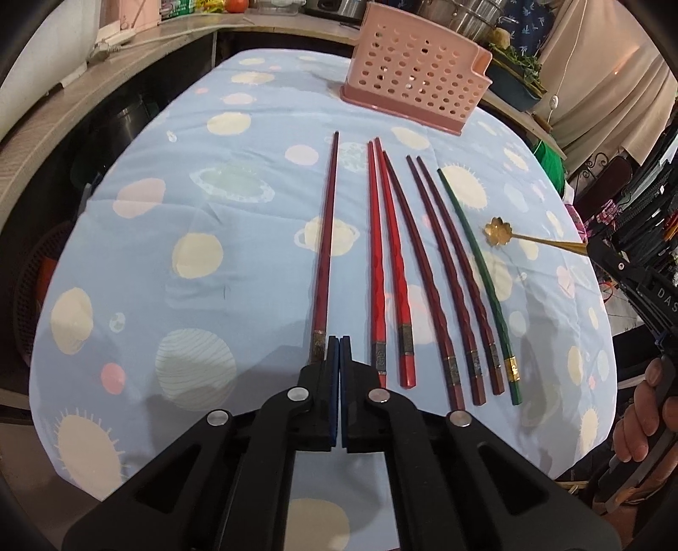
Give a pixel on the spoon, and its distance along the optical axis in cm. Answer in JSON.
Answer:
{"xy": [499, 231], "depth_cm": 21.6}

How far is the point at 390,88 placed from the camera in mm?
265

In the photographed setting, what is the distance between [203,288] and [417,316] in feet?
0.453

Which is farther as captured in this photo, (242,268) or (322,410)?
(242,268)

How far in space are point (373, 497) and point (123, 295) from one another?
195 mm

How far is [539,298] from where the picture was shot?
0.211 m

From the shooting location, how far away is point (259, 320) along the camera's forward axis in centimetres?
14.2

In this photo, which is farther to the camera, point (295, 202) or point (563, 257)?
point (563, 257)

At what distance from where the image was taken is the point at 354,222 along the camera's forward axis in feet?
0.626

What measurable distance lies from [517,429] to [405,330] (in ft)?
0.436

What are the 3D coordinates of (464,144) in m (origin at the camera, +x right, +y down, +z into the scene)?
(0.178, -0.188, 0.309)

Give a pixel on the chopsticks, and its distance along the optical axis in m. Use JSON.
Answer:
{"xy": [398, 276], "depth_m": 0.175}

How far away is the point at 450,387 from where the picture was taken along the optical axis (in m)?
0.148

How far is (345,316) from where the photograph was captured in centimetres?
15.6

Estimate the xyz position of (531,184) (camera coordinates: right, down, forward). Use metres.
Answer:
(0.321, -0.152, 0.330)

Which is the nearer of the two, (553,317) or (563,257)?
(553,317)

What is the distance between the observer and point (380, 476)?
0.116 meters

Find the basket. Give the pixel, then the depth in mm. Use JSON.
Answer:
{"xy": [417, 72], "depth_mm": 238}

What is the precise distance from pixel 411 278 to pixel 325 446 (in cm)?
13.7

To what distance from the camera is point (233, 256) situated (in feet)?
0.509
